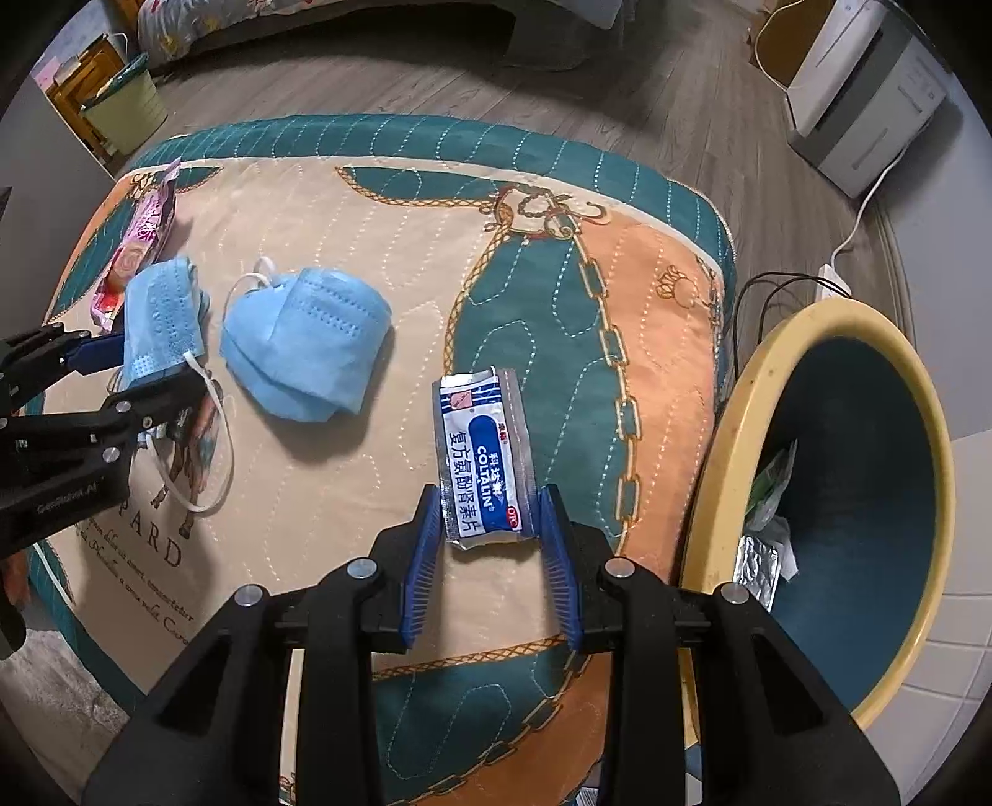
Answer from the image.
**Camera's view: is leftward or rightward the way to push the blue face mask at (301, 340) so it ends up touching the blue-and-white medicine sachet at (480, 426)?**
Rightward

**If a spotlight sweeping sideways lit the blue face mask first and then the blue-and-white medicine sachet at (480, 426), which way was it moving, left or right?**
Right

